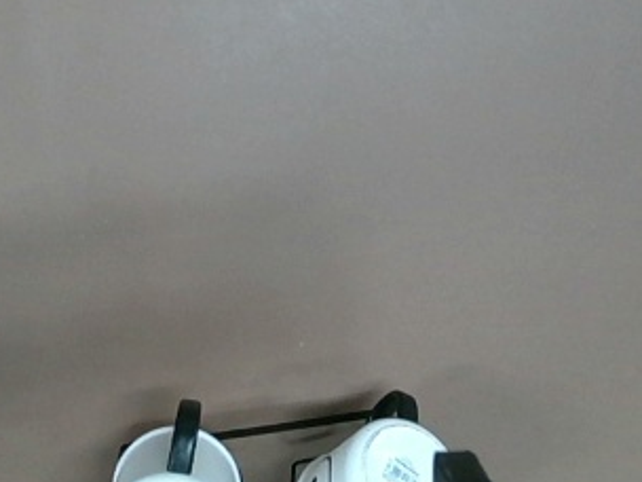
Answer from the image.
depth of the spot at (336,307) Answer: 66.2 cm from the camera.
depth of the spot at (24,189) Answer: 61.3 cm from the camera.
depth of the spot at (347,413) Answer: 68.2 cm from the camera.
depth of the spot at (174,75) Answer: 60.8 cm from the camera.
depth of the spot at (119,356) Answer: 65.0 cm from the camera.
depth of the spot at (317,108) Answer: 62.6 cm from the camera.
